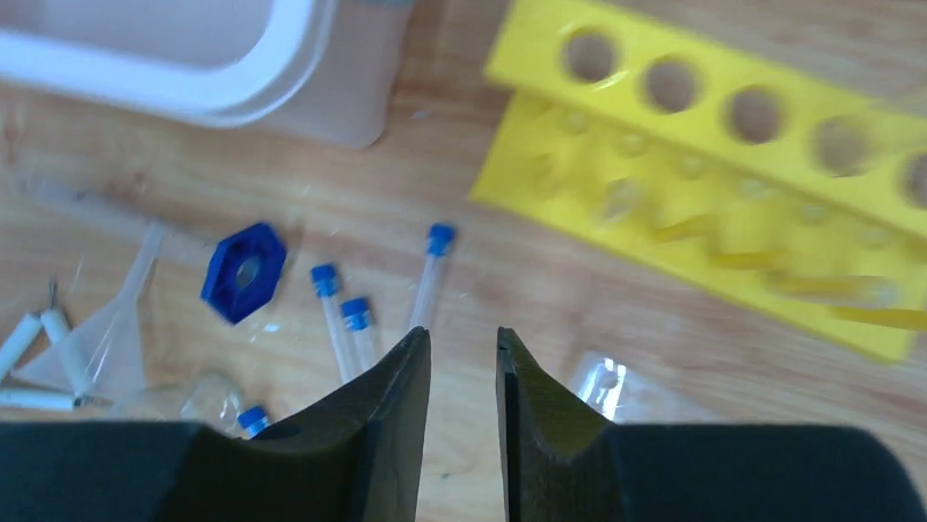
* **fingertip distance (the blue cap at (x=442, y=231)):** 133 mm
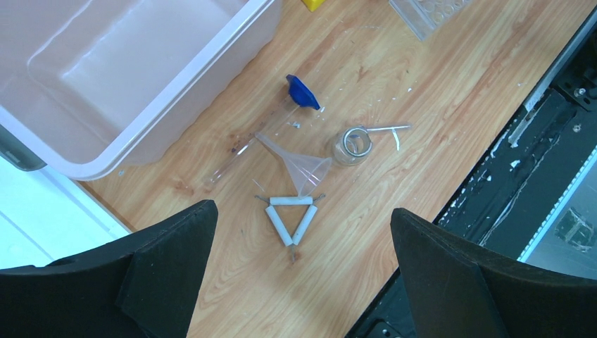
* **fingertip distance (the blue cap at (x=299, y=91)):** 243 mm
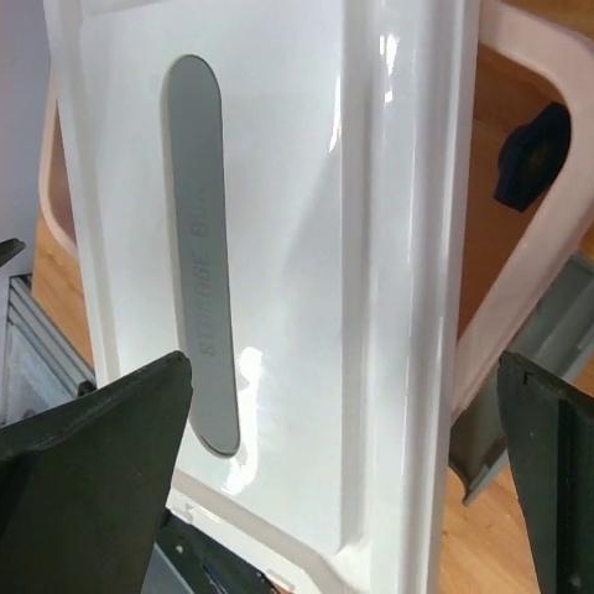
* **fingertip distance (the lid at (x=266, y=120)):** 94 mm
